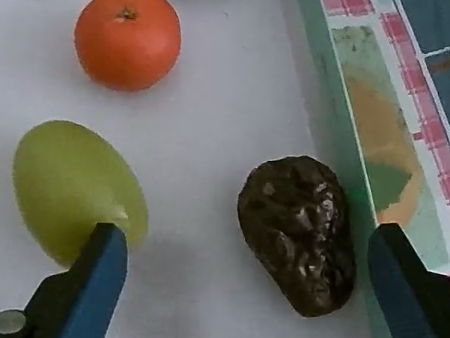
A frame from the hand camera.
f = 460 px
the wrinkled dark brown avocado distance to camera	5 inches.
